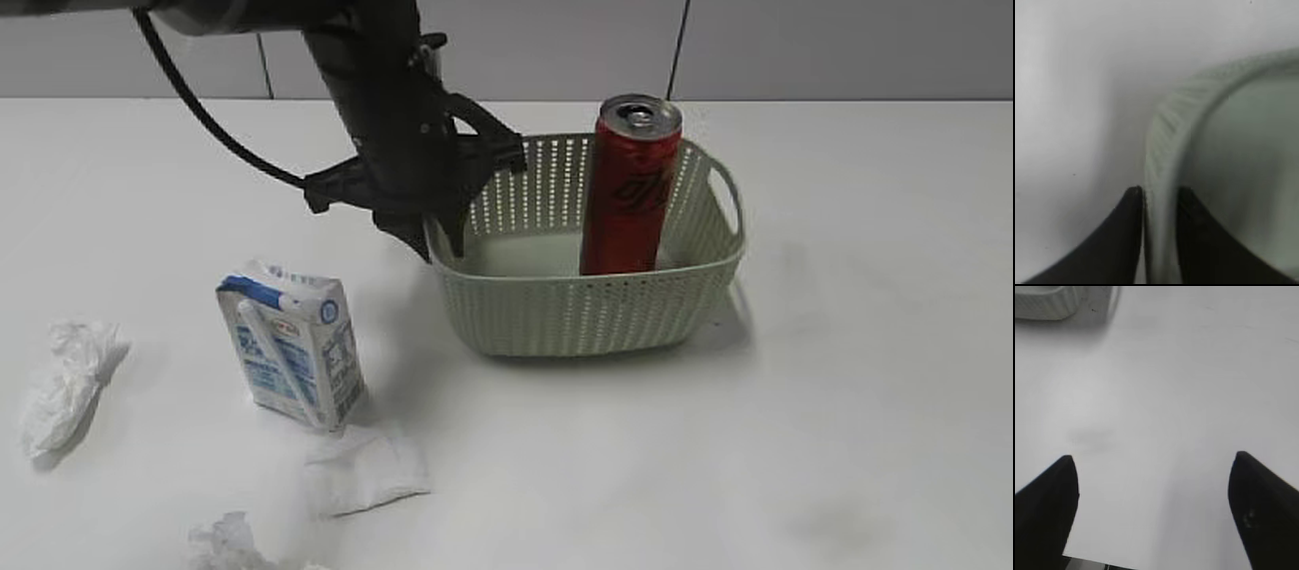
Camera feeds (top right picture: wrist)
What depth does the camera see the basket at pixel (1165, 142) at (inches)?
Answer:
6.2 inches
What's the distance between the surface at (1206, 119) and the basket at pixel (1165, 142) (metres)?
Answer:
0.026 metres
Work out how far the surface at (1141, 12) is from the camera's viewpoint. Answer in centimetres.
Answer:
14.0 centimetres
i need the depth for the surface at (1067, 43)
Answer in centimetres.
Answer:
13.6 centimetres
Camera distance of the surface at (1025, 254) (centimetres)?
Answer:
15.7 centimetres
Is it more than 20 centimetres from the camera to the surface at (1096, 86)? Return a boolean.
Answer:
false
